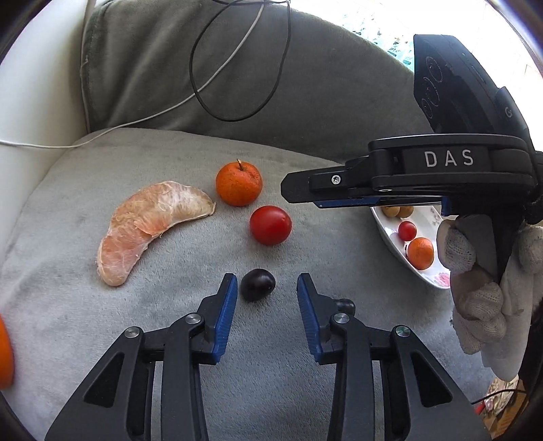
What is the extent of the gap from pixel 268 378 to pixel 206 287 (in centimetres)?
7.2

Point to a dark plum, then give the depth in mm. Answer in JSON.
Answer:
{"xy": [258, 284], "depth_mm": 129}

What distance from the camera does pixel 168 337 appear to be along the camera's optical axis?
64 millimetres

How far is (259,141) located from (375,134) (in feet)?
0.60

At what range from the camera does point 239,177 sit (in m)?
0.17

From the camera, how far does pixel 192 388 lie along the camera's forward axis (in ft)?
0.14

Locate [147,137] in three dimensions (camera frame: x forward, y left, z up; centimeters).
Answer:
(20.7, 14.6, 10.8)

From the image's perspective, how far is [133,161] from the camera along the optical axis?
179 mm

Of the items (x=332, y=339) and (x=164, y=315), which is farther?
(x=164, y=315)

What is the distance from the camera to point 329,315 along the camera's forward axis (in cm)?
7.8

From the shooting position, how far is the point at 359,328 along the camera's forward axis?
0.07m

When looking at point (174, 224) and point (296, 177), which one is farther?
point (174, 224)

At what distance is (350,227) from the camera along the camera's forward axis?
20.8 centimetres

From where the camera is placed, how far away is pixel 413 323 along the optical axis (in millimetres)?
150

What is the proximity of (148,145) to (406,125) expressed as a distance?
1.240ft

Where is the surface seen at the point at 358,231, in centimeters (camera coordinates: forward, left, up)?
(20.8, -9.8, -0.6)

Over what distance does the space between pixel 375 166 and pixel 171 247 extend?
137 millimetres
